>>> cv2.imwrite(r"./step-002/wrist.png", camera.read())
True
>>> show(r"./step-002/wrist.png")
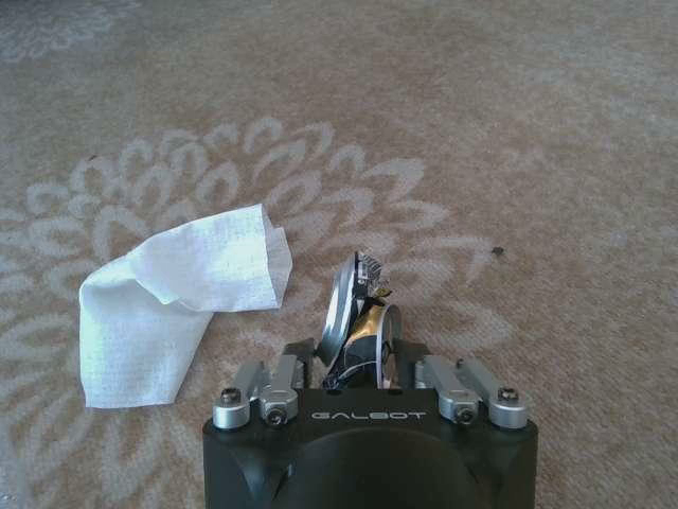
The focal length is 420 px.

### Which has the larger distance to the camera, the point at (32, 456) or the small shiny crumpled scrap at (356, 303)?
the point at (32, 456)

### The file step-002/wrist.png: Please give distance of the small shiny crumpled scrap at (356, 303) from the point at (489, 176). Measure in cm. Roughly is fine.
approx. 18 cm

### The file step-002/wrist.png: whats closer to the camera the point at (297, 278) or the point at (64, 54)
the point at (297, 278)

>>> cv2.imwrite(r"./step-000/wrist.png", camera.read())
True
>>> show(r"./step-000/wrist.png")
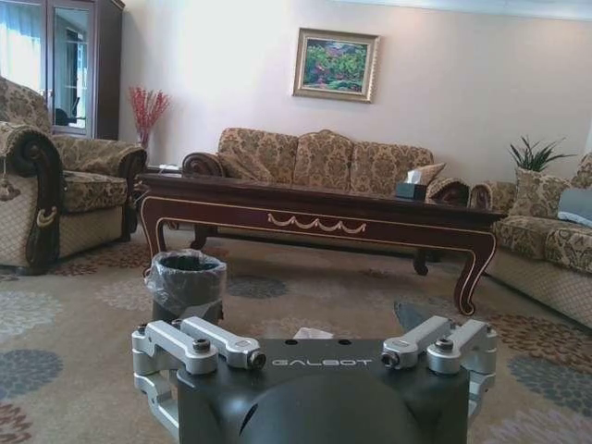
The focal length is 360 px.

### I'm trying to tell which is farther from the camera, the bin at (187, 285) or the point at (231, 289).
the point at (231, 289)

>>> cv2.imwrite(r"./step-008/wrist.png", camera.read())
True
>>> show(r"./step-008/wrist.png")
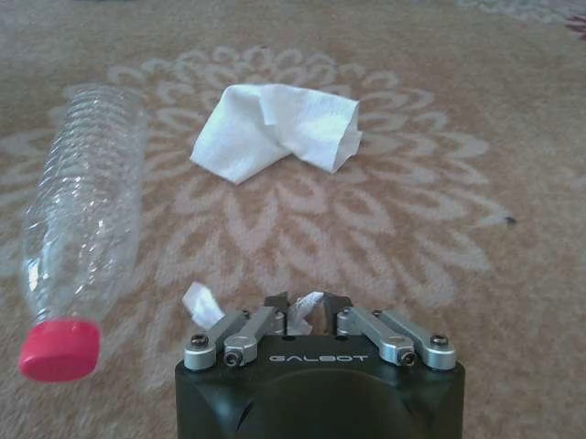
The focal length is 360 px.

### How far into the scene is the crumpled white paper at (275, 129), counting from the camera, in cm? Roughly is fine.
approx. 30 cm

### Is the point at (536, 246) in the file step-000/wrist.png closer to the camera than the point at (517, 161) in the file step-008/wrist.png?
no

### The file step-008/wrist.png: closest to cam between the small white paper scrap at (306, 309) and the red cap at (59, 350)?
the red cap

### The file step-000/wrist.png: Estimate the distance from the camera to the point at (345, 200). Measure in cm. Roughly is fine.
approx. 161 cm

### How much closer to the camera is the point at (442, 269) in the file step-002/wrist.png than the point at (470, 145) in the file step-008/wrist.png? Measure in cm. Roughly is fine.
8 cm

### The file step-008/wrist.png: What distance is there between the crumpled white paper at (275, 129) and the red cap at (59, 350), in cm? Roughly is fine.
approx. 22 cm

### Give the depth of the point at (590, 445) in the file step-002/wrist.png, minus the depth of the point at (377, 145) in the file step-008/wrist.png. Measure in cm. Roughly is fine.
-14 cm

